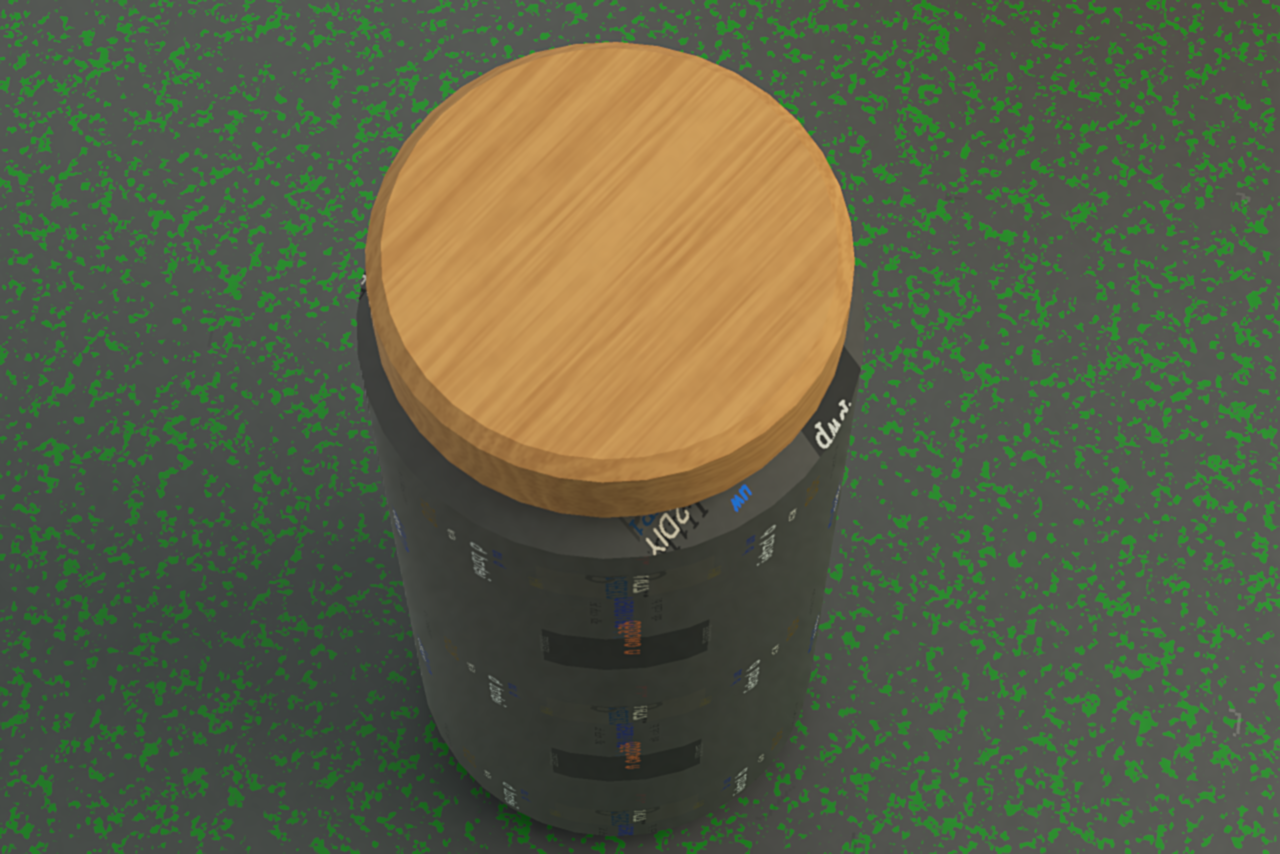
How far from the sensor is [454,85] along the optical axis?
0.538 meters

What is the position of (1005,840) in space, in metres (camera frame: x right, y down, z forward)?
(0.057, 0.065, 0.486)

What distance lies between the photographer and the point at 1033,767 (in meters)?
0.490

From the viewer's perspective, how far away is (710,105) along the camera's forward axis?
1.209 feet

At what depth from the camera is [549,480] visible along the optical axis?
35.4 centimetres

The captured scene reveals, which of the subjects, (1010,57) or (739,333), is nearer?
(739,333)

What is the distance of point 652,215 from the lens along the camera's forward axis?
1.191 feet

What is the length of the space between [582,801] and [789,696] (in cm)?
3.5

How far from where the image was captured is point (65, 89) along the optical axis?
53.8 cm

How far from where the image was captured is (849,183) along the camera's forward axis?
0.531 m

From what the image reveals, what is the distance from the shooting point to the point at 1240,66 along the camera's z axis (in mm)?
540

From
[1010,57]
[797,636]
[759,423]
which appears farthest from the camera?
[1010,57]

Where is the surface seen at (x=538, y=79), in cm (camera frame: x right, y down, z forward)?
(-1.2, -4.1, 37.0)

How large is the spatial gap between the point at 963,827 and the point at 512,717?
8.8 centimetres

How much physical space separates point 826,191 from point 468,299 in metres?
0.044

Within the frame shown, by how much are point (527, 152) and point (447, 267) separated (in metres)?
0.018

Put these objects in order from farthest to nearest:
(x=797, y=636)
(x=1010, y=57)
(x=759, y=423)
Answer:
1. (x=1010, y=57)
2. (x=797, y=636)
3. (x=759, y=423)

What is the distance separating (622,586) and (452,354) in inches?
1.56

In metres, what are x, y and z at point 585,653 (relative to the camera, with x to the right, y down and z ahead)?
(-0.007, 0.029, 0.400)

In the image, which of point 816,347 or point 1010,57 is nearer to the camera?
point 816,347

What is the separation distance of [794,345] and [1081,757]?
0.157 meters

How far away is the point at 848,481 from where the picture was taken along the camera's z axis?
509 millimetres
